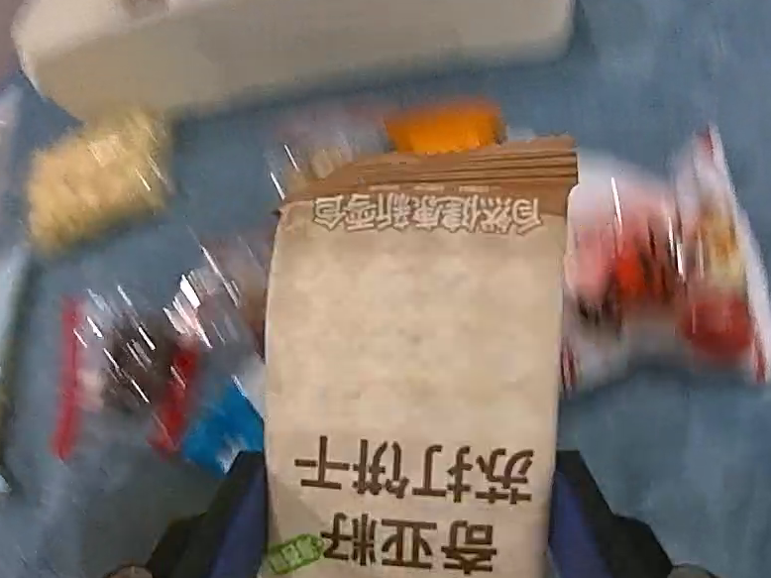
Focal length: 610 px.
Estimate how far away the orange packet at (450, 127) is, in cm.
28.2
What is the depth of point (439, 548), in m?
0.106
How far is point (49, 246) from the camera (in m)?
0.312
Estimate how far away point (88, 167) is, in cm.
29.9
